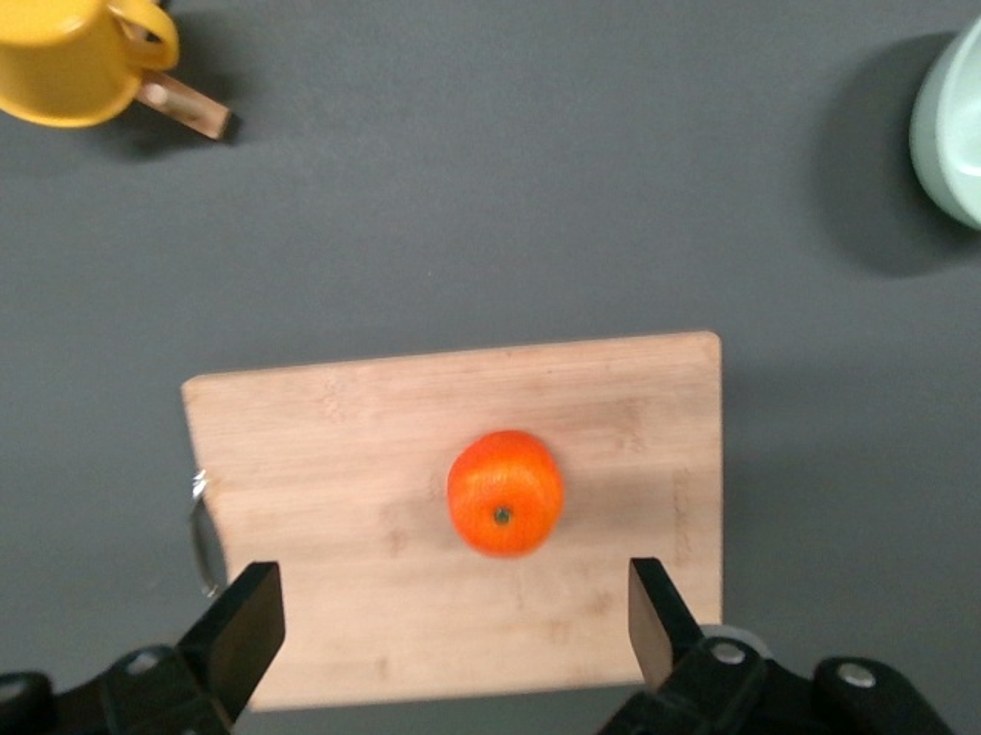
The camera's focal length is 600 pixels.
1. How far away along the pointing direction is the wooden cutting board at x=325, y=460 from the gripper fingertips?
211 mm along the approach axis.
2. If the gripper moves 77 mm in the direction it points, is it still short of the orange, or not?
Yes.
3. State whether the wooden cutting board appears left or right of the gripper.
My answer: left.
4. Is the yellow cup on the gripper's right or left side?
Left, that's it.
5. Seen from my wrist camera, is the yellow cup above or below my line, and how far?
Offset is 190 mm up.
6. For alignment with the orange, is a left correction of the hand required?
No.
